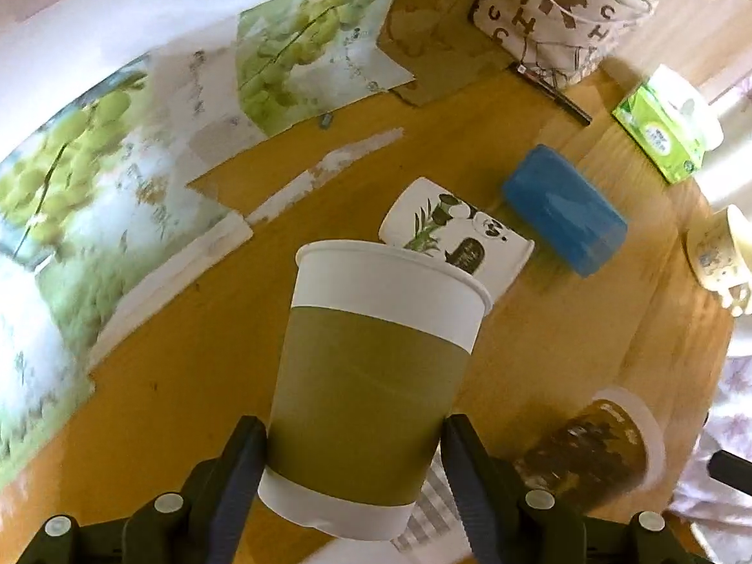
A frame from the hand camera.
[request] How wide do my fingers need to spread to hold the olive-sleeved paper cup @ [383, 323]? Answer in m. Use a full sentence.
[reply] The width across the olive-sleeved paper cup @ [383, 323] works out to 0.050 m.
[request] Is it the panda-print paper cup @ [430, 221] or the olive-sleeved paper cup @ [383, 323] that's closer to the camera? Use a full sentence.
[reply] Between the olive-sleeved paper cup @ [383, 323] and the panda-print paper cup @ [430, 221], the nearer to the camera turns out to be the olive-sleeved paper cup.
